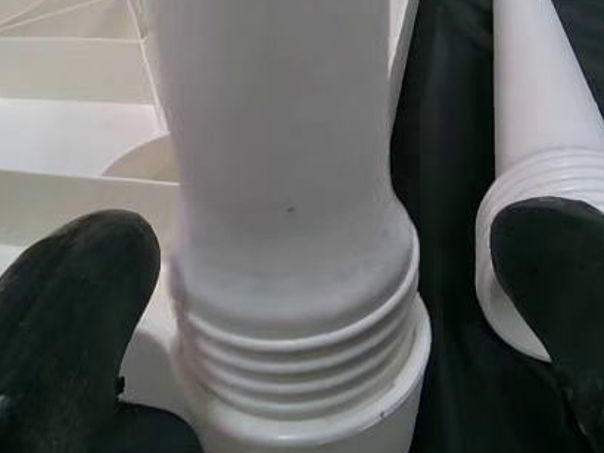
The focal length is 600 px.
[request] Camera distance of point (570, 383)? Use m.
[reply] ~0.083 m
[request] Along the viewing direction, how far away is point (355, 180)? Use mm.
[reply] ~85 mm
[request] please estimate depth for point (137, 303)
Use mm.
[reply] ~87 mm
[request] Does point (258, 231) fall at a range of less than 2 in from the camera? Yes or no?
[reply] No
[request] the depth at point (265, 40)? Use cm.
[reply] ~6.9 cm
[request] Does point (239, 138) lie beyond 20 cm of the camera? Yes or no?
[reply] No
